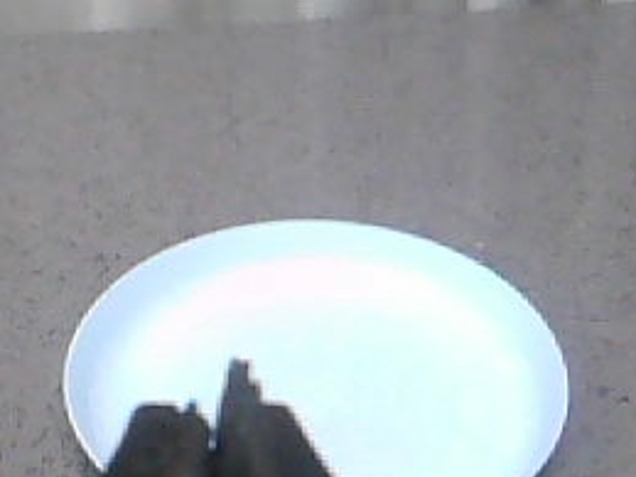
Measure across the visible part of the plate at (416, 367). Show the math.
Real span ≈ 18.3 cm
Opposite edges: (95, 302), (556, 439)
Apparent span = √((556 - 95)² + (439 - 302)²) = 481 px
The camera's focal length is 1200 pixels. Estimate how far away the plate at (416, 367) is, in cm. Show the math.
Depth = focal length × real span / apparent span = 1200 × 18.3 / 481 = 45.7 cm
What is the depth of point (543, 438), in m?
0.417
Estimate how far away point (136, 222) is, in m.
0.567
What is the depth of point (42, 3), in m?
0.749
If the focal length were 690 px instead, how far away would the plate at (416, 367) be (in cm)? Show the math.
Depth = focal length × real span / apparent span = 690 × 18.3 / 481 = 26.3 cm
